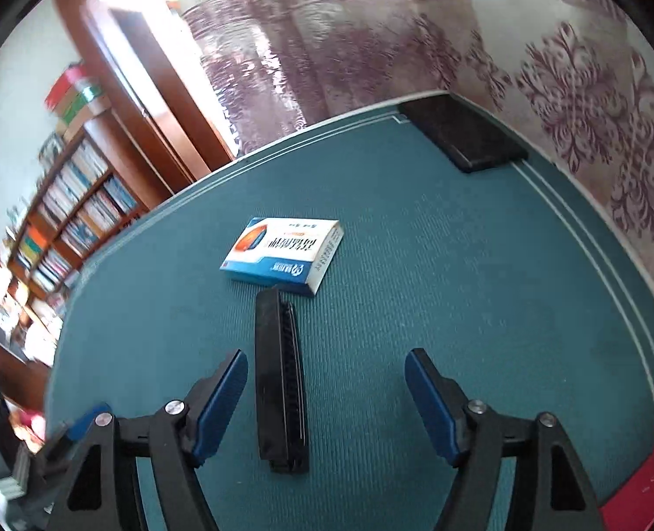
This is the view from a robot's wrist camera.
Operator: Say the depth of the surface at (520,129). (in centimetres)
Robot: about 20 cm
Operator: How much distance separates the camera from the long black toothed bar at (281,377)? (in centimetres)
Robot: about 12 cm
Operator: closer one? the flat black slab at (462,132) / the green table mat at (483,290)
Robot: the green table mat
